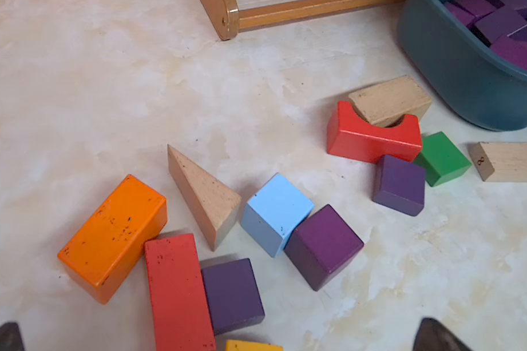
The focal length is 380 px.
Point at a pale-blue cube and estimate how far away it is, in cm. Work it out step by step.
Location: (280, 207)
Opposite edges: (254, 238), (297, 188)
Size in the image = √((297 − 254)² + (238 − 188)²) = 66 px
Real size ≈ 3.9 cm
Depth = focal length × real size ÷ size in the image = 380 × 3.9 ÷ 66 = 22.5 cm
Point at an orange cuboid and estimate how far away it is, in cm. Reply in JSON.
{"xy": [100, 254], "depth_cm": 20.5}
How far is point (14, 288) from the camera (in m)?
0.219
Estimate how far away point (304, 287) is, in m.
0.229
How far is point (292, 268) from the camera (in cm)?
23.5
